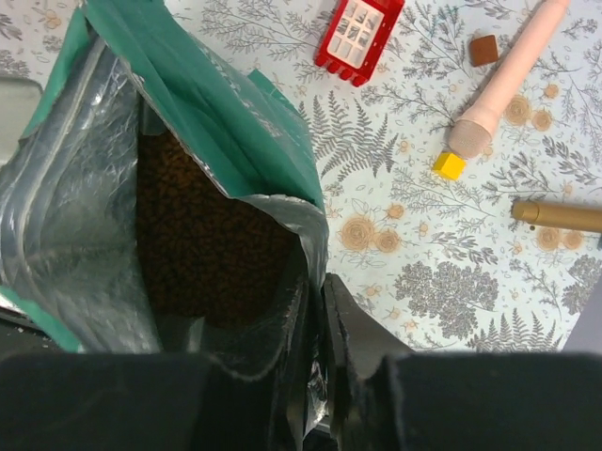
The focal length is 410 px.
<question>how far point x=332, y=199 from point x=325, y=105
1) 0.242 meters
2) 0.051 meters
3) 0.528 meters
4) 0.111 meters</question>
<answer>4) 0.111 meters</answer>
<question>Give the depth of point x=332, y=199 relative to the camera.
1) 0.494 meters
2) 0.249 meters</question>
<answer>1) 0.494 meters</answer>
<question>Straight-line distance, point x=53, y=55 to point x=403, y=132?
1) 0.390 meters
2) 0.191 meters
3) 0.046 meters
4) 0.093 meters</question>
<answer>1) 0.390 meters</answer>
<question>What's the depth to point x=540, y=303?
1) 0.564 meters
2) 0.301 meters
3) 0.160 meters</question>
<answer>1) 0.564 meters</answer>
